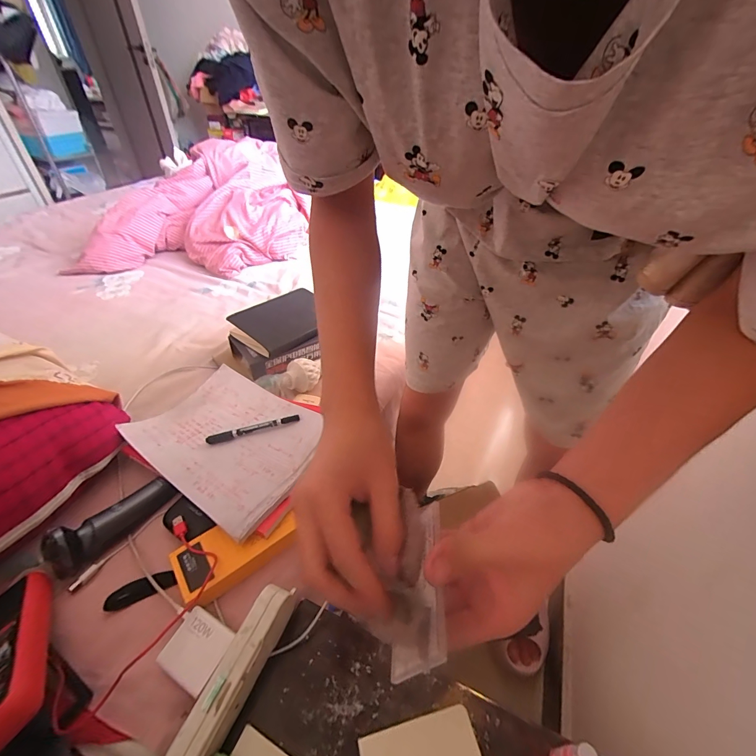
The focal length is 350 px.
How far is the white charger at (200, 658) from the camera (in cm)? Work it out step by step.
Opposite edges: (217, 619), (173, 681)
True size ~ 7.9 cm
Apparent size = sqrt((217 - 173)**2 + (681 - 619)**2) = 76 px
Depth = focal length * true size / apparent size = 350 * 7.9 / 76 = 36.4 cm
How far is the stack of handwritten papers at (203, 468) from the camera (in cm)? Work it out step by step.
Opposite edges: (118, 426), (247, 538)
True size ~ 27.0 cm
Apparent size = sqrt((247 - 118)**2 + (538 - 426)**2) = 171 px
Depth = focal length * true size / apparent size = 350 * 27.0 / 171 = 55.3 cm
